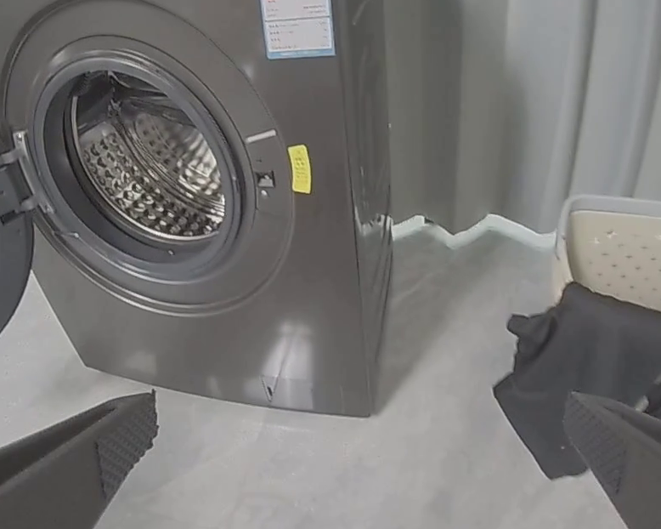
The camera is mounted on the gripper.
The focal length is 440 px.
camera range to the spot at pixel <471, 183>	102.8 cm.
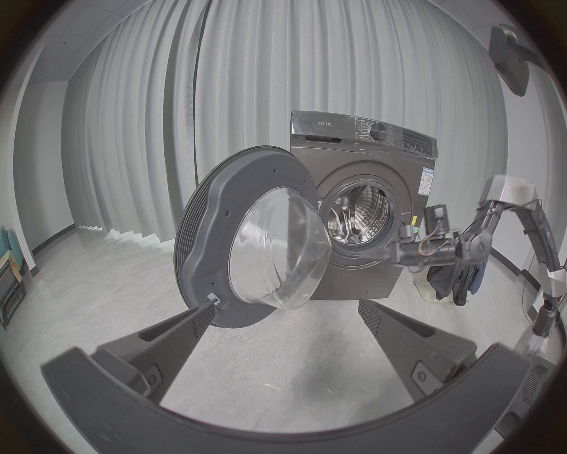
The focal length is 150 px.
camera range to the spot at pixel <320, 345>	53.5 cm.
